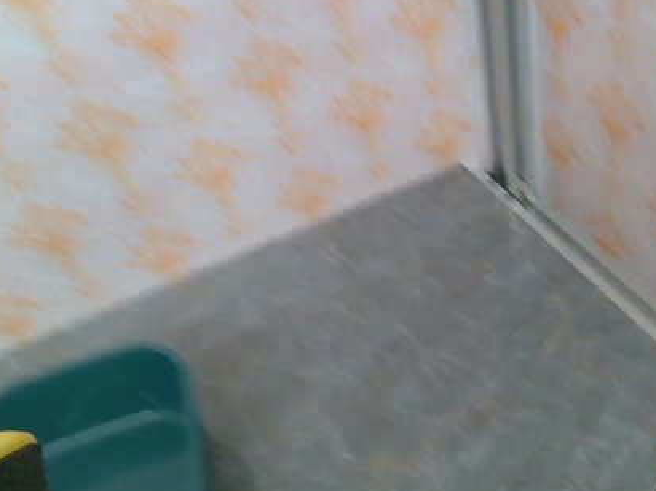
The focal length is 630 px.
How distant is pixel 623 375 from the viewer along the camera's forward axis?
0.400 meters

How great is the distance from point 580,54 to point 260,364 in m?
0.343

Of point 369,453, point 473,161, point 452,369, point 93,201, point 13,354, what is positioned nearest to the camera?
point 369,453

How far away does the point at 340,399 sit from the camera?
0.440 metres

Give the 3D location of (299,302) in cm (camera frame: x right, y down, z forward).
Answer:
(-2.4, 4.7, 52.4)

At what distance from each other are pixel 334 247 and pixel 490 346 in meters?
0.179

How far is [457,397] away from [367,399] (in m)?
0.061

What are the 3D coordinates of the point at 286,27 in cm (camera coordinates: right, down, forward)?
(-3.3, -17.3, 49.1)

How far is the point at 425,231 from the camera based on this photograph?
0.554 meters

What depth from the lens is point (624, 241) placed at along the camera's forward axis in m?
0.513

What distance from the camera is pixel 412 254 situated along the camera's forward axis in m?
0.536

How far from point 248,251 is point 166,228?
0.263 ft

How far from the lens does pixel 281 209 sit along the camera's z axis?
1.909 feet

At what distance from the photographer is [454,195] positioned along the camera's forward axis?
1.920ft

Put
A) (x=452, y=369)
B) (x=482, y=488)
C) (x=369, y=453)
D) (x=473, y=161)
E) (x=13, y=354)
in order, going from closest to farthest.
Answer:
(x=482, y=488)
(x=369, y=453)
(x=452, y=369)
(x=13, y=354)
(x=473, y=161)

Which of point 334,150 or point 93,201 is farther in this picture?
point 334,150

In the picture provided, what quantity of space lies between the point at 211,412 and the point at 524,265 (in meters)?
0.266

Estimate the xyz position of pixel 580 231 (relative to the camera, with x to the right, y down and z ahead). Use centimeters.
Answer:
(21.3, -1.2, 51.9)

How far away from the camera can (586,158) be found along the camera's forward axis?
0.521 metres

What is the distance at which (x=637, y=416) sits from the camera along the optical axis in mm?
377

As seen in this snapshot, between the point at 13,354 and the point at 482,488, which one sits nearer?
the point at 482,488

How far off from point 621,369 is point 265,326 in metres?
0.267

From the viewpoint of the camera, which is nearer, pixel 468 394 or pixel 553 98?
pixel 468 394
